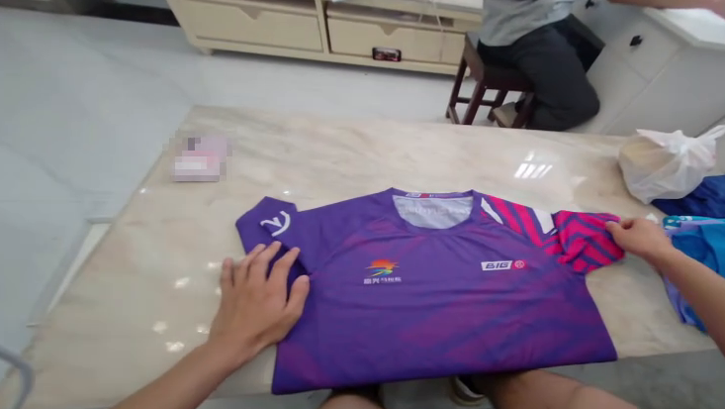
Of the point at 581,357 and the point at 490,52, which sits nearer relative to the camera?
the point at 581,357

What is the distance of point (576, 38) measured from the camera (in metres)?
1.166

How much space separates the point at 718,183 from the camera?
0.532m

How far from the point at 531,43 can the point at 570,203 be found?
77.6 cm

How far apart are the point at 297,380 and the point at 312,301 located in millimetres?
122

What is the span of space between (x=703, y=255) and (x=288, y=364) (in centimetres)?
67.0

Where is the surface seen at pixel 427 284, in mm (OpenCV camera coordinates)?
(99, 162, 451)

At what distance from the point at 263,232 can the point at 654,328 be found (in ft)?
2.154

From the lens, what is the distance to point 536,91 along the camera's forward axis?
1017 mm

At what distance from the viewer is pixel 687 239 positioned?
41.2cm

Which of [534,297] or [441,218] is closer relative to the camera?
[534,297]

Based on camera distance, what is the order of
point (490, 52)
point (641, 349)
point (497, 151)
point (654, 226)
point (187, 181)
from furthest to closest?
point (490, 52), point (497, 151), point (187, 181), point (654, 226), point (641, 349)

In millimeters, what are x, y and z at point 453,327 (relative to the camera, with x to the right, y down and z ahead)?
(125, 229, 394)

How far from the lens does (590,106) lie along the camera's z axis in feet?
3.063

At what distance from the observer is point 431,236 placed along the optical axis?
0.515 meters

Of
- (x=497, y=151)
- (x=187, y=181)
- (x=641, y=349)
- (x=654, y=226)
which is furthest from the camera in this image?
(x=497, y=151)

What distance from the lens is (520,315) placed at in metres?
0.398

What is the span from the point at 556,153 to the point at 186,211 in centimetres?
77.6

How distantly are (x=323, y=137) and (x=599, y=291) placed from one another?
0.668 metres

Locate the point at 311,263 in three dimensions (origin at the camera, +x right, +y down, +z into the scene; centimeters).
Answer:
(-7.3, 12.0, 49.0)

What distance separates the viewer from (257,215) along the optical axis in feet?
1.840

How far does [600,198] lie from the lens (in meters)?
0.571

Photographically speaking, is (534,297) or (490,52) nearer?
(534,297)
